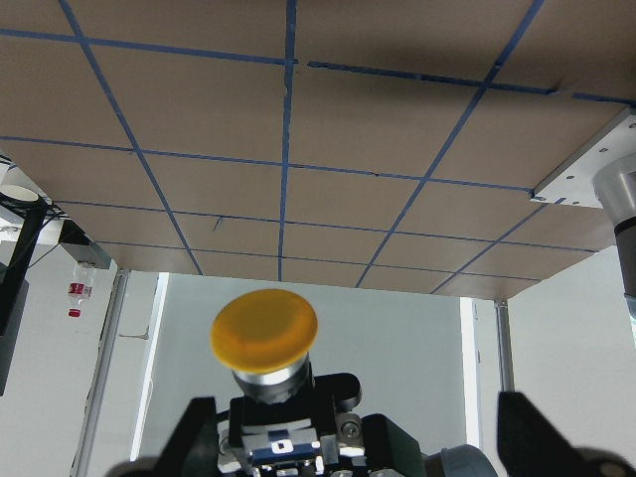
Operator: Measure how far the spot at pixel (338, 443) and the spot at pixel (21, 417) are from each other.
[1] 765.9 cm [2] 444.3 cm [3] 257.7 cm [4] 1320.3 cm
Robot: [3] 257.7 cm
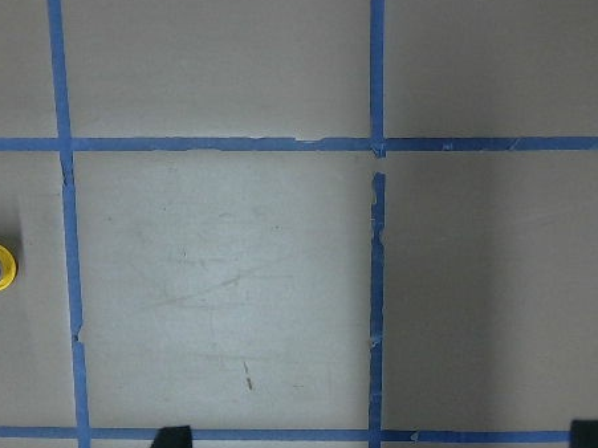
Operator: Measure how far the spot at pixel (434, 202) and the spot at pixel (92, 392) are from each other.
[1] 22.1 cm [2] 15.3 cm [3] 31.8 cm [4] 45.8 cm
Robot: [3] 31.8 cm
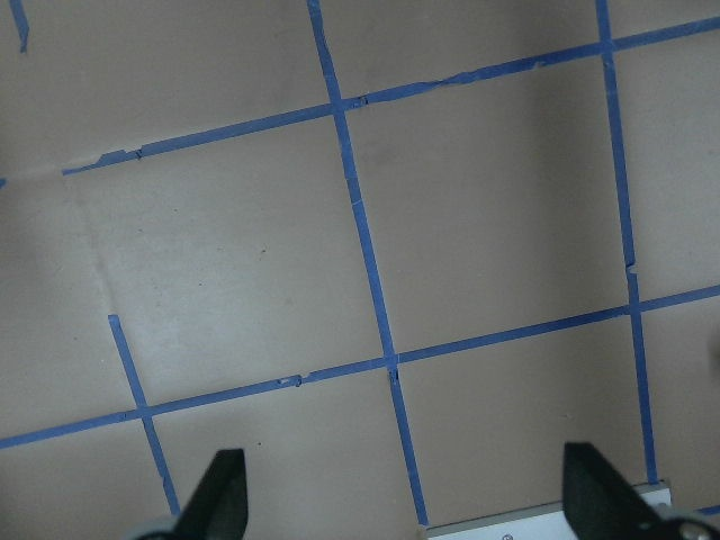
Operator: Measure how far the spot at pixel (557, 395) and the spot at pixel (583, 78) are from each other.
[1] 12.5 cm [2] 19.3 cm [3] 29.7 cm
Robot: [3] 29.7 cm
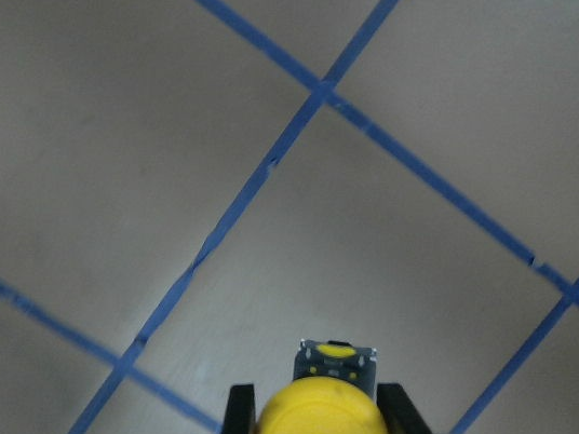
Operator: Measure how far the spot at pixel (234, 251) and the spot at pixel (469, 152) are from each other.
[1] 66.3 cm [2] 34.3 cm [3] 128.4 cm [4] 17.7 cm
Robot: [4] 17.7 cm
